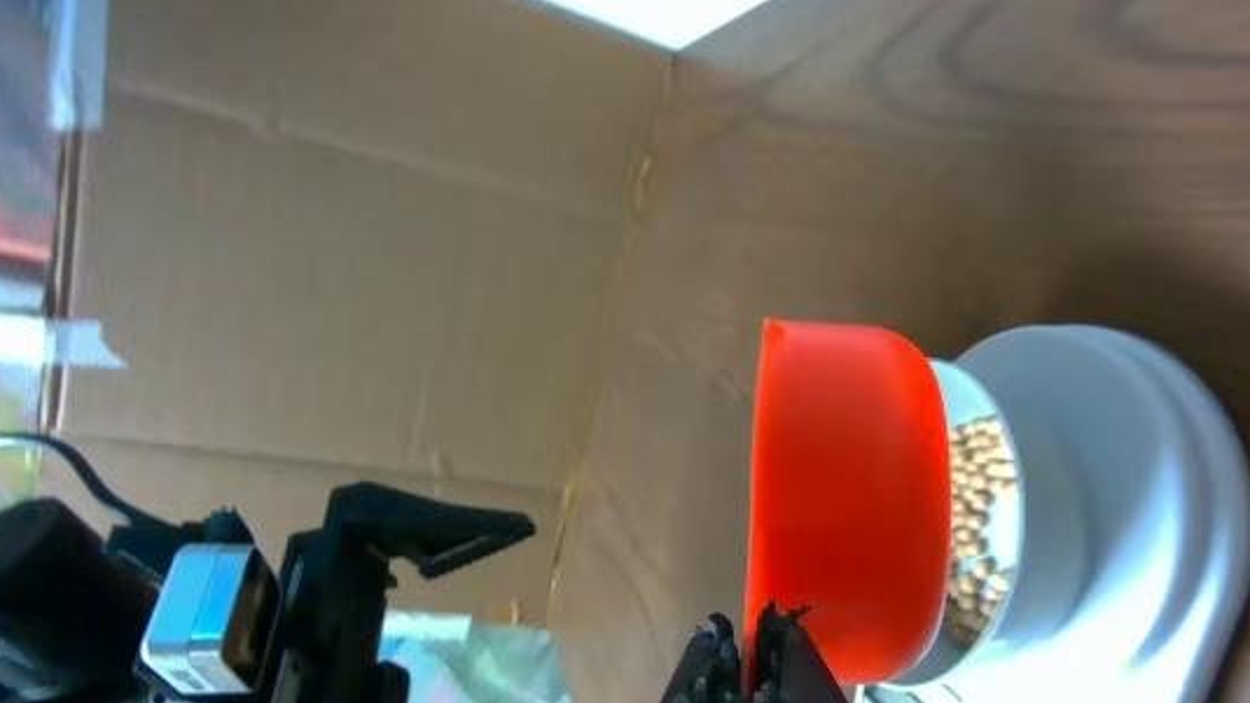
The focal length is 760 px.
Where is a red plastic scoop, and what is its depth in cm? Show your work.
Pixel: (851, 519)
Edge pixels: (753, 499), (949, 508)
Size in the image = sqrt((949 - 753)**2 + (508 - 499)**2) = 196 px
Real size ~ 3.0 cm
Distance from the camera = focal length * real size / size in the image = 760 * 3.0 / 196 = 11.6 cm
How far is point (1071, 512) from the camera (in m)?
0.244
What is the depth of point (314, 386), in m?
0.915
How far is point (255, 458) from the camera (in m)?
0.913
